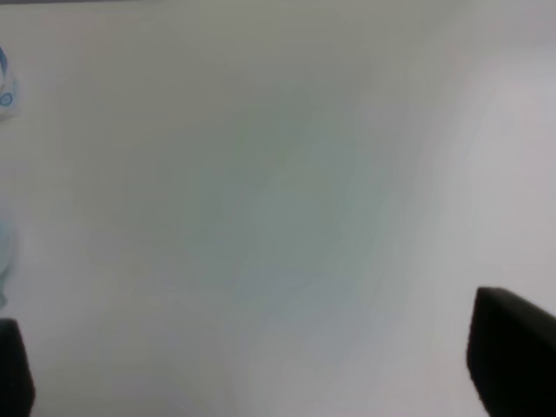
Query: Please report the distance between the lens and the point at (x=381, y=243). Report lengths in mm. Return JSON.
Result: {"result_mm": 419}
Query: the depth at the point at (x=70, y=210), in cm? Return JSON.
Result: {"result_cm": 44.2}
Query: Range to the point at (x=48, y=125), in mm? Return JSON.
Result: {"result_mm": 488}
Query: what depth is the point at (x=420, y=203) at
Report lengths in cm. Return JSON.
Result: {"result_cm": 43.8}
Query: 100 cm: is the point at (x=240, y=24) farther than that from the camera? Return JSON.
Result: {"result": false}
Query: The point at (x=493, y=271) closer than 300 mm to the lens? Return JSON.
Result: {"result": false}
